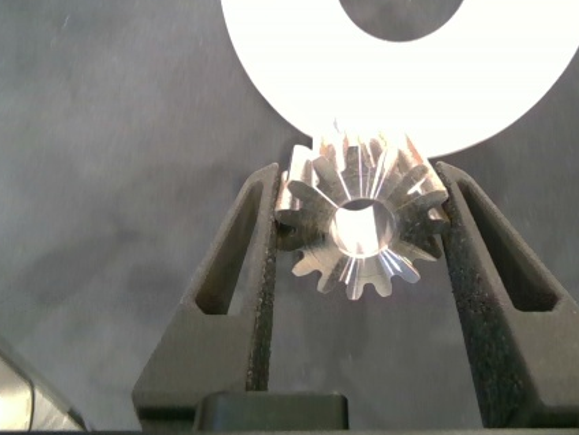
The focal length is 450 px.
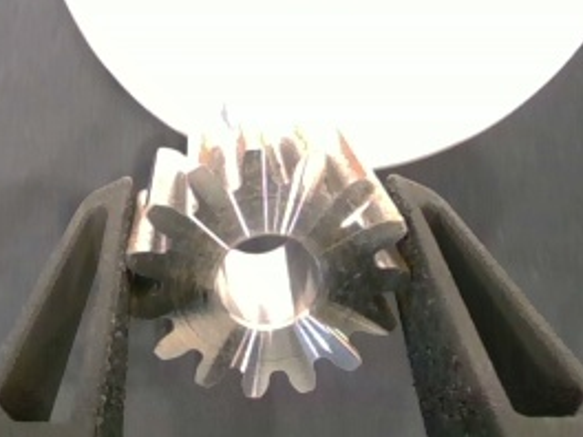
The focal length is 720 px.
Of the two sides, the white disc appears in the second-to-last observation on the right.
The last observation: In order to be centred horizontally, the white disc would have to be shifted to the left.
